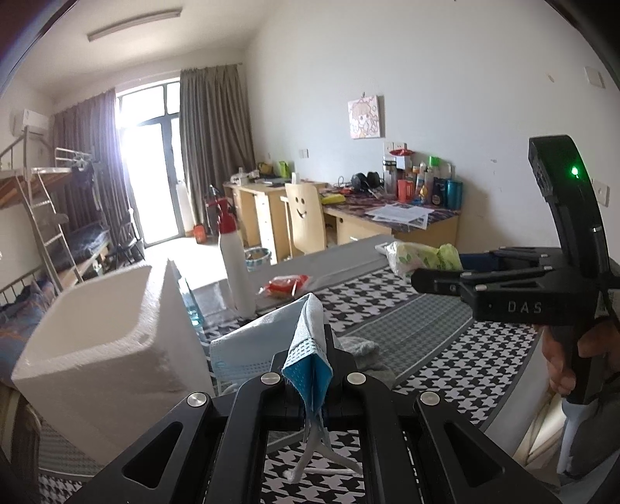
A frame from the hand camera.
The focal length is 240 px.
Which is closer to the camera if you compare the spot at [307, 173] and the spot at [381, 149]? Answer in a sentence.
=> Comparing the spot at [307, 173] and the spot at [381, 149], the smaller distance from the camera belongs to the spot at [381, 149].
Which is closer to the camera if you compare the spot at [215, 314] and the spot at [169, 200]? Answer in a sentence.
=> Comparing the spot at [215, 314] and the spot at [169, 200], the smaller distance from the camera belongs to the spot at [215, 314].
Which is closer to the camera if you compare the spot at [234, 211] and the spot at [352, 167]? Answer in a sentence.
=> Comparing the spot at [234, 211] and the spot at [352, 167], the smaller distance from the camera belongs to the spot at [352, 167].
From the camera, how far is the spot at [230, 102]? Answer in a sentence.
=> Measured from the camera, the spot at [230, 102] is 9.5 feet away.
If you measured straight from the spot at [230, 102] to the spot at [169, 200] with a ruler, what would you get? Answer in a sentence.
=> In the real scene, the spot at [230, 102] and the spot at [169, 200] are separated by 6.0 feet, point to point.
